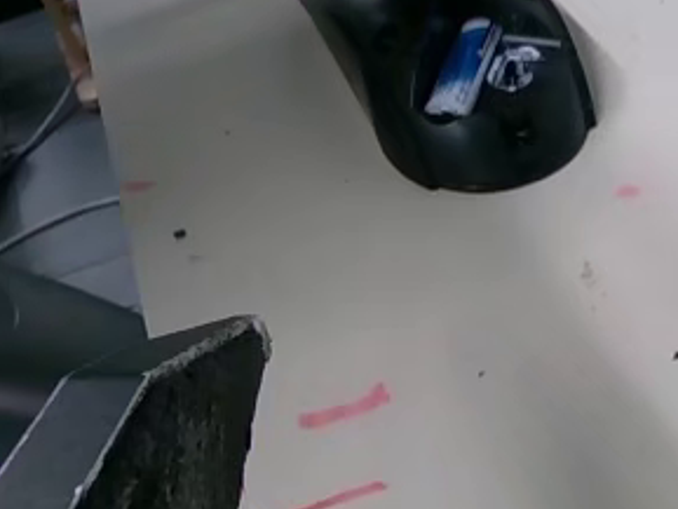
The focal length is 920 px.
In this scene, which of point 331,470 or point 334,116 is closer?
point 331,470

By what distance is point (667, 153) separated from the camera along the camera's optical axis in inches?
9.10

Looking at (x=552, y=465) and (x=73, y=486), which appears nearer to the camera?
(x=73, y=486)

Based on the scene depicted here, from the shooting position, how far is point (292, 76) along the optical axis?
28.5cm

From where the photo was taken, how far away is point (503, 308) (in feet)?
0.697

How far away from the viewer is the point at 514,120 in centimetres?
23.2

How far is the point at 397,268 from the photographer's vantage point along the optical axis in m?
0.228

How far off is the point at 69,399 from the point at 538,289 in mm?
154

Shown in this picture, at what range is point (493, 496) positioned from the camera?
0.182 metres

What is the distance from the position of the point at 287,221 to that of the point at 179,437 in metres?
0.170

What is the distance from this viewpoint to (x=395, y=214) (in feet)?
0.789

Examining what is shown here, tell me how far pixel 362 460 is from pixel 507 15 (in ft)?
0.407

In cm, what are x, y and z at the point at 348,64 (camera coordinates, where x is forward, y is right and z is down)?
(26.3, 0.3, -5.3)

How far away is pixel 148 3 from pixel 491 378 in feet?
0.633

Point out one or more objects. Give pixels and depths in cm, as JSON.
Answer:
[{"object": "battery", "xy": [465, 59], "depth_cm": 23.9}]

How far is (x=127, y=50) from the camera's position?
312 millimetres

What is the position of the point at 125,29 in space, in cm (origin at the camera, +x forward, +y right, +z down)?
(31.9, -6.8, -7.3)

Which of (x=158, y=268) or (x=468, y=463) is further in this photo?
(x=158, y=268)
